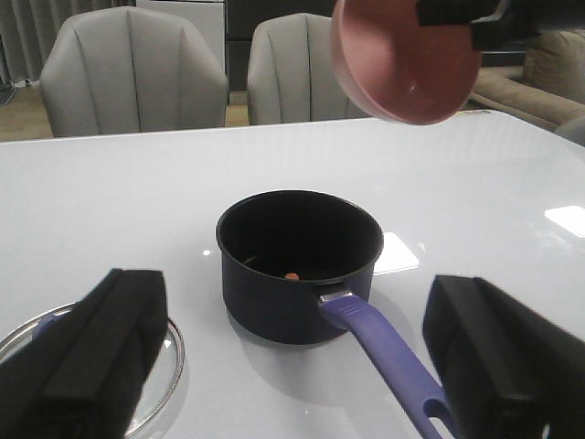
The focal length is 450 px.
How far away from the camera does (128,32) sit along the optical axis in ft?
4.224

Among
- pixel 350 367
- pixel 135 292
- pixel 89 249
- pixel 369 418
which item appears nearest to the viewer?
pixel 135 292

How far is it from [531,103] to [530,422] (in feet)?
5.539

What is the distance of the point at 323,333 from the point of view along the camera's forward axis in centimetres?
42.2

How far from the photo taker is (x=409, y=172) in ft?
2.635

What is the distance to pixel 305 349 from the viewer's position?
430 millimetres

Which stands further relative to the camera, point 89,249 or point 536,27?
point 89,249

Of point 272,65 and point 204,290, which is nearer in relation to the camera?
point 204,290

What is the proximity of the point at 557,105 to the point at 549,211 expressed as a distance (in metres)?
0.943

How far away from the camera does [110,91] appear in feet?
4.202

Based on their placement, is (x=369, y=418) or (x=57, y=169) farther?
(x=57, y=169)

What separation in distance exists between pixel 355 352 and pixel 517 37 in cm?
30.0

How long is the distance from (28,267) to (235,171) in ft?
1.134

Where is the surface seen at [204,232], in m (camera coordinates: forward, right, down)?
(0.595, -0.118, 0.045)

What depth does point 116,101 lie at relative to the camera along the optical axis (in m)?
1.298

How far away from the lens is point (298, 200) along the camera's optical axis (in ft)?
1.715

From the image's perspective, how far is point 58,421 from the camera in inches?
2.57

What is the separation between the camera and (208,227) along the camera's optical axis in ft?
1.992

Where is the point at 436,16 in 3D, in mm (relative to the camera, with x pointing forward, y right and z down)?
(372, 118, -151)

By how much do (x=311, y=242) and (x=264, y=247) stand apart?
0.187ft

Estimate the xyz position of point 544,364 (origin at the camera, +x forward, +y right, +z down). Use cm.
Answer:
(7.4, 4.1, 2.7)

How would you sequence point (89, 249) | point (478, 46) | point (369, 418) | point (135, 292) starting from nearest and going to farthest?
point (135, 292) → point (478, 46) → point (369, 418) → point (89, 249)

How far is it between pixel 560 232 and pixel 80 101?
1.155 metres
